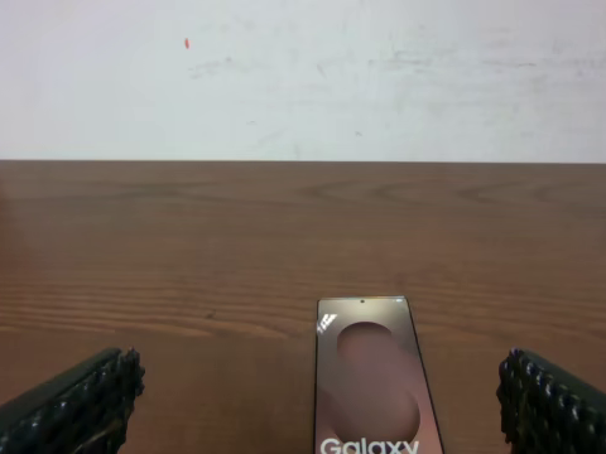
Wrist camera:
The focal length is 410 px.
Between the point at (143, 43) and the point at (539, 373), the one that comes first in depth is the point at (539, 373).
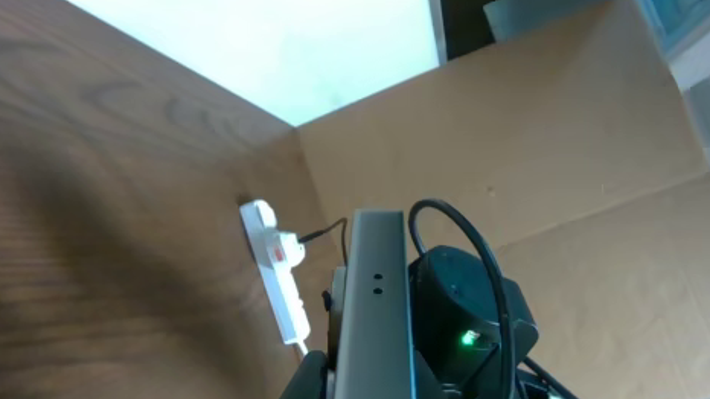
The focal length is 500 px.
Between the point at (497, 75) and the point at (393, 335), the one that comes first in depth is the point at (393, 335).
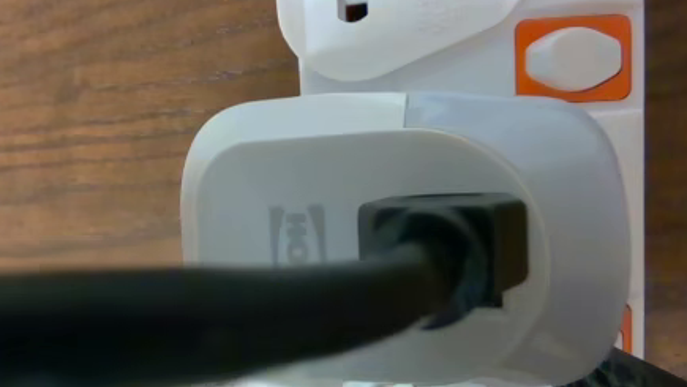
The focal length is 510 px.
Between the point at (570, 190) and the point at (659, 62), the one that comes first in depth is the point at (570, 190).
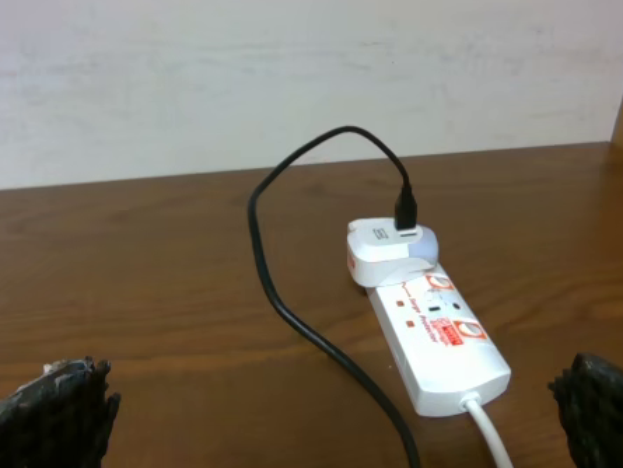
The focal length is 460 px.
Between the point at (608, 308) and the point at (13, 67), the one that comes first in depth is the point at (608, 308).
